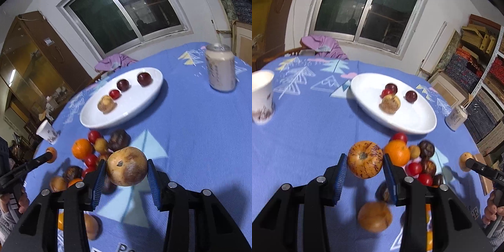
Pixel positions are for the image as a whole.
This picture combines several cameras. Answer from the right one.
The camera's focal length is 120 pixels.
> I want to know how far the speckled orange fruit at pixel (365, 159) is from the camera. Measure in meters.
0.108 m
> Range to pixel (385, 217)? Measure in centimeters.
10.8 cm
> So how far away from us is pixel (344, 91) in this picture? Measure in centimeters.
29.9 cm
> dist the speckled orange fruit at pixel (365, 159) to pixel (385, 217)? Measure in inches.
3.1 in
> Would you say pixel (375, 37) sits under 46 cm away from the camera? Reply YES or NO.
NO
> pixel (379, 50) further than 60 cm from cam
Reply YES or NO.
YES
